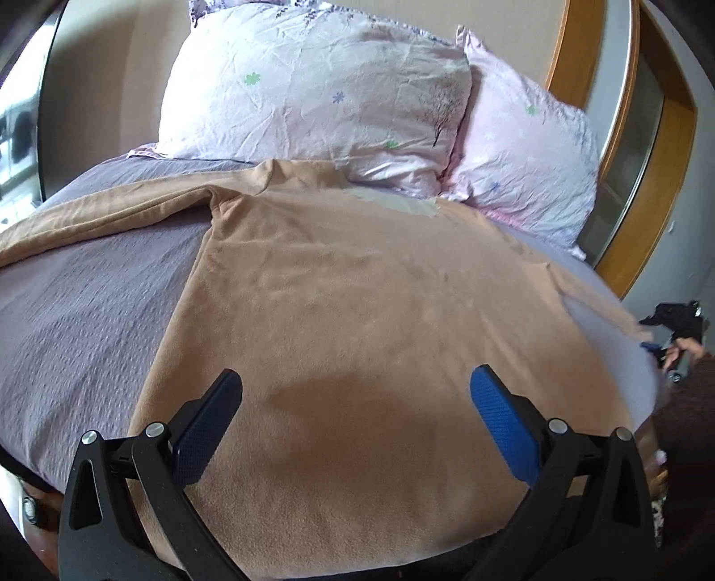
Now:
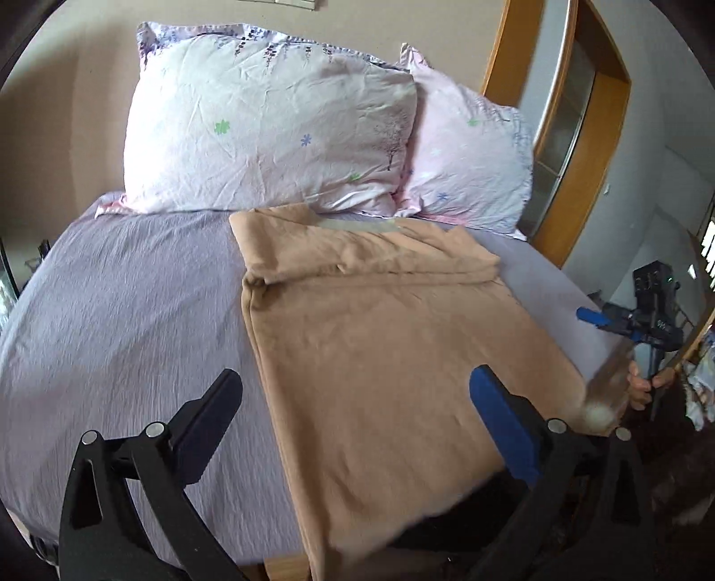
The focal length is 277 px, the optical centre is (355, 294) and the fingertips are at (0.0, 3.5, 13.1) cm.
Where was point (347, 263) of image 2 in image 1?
[360, 231]
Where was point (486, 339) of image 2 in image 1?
[517, 346]
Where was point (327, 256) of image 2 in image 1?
[335, 214]
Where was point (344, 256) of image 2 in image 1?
[358, 222]
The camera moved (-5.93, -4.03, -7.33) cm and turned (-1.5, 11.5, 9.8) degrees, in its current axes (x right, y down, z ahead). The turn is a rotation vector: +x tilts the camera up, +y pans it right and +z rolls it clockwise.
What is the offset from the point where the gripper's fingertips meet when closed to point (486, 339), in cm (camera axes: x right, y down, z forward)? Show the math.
In image 1: (517, 346)
Lens distortion: too large to triangulate
Estimated depth ~ 30.5 cm
Right of the camera ~ 15.9 cm
Down from the camera ~ 5.5 cm
From the fingertips = (right, down, depth) - fingertips = (15.9, 5.5, 30.5) - (0.0, 3.5, 13.1) = (15.9, 2.0, 17.4) cm
Would closing now pinch that exact spot? no
